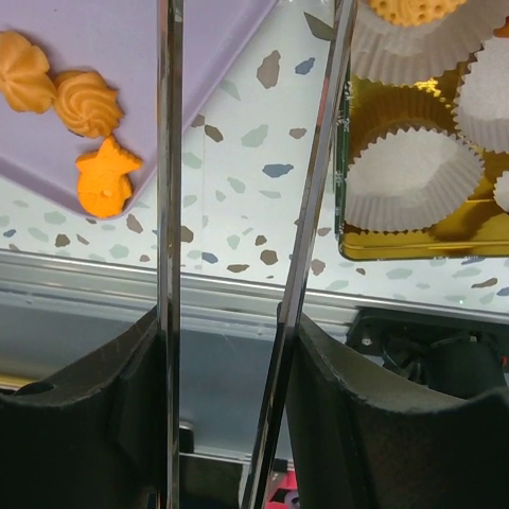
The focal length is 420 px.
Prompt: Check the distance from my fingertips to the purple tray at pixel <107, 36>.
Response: about 6.4 in

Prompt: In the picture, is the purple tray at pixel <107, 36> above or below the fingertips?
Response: above

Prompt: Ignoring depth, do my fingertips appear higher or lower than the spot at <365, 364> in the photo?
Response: higher

